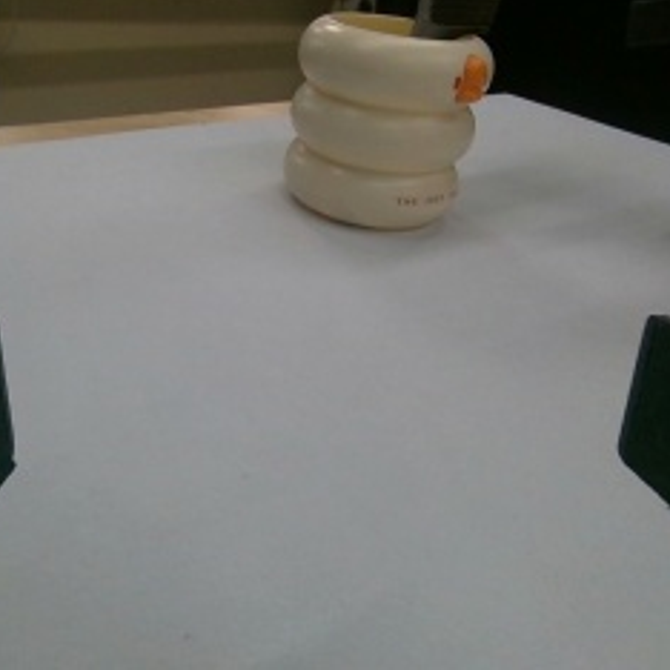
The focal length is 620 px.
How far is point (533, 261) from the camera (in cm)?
33.6
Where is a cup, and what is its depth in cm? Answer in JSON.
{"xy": [385, 115], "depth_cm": 31.2}
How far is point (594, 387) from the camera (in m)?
0.24
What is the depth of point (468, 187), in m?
0.42
